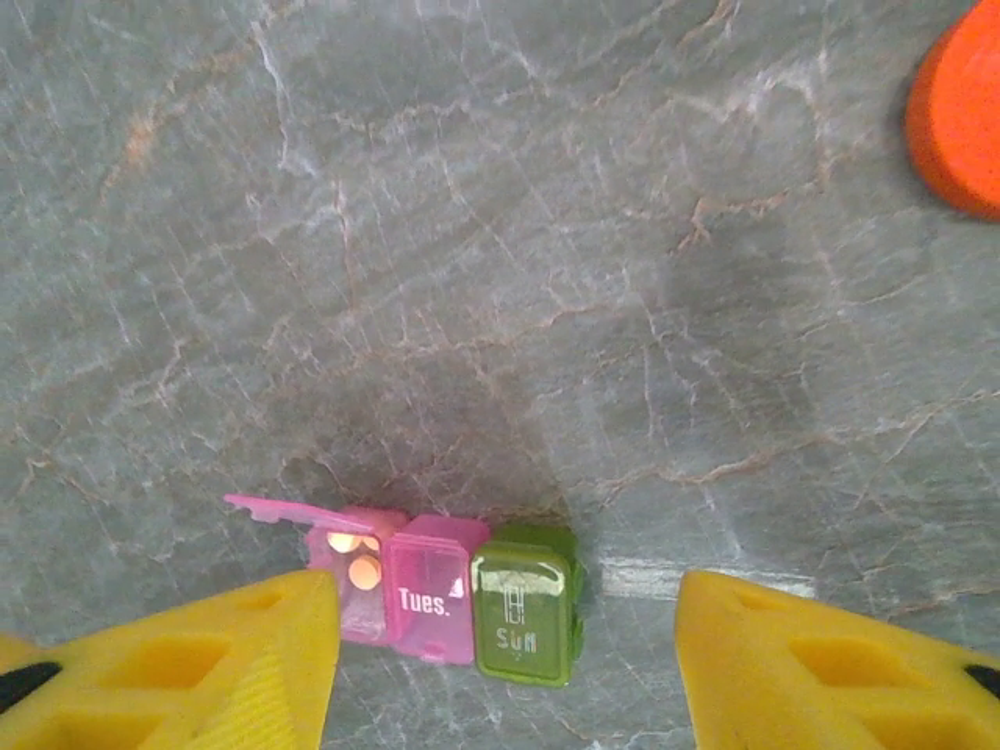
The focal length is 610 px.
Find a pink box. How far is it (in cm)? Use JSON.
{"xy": [428, 605], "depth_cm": 18.2}
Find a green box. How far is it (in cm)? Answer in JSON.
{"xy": [525, 571], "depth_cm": 16.8}
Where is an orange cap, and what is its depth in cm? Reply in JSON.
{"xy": [953, 108], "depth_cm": 12.5}
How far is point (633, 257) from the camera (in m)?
0.167
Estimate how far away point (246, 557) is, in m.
0.233
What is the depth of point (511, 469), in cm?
19.1
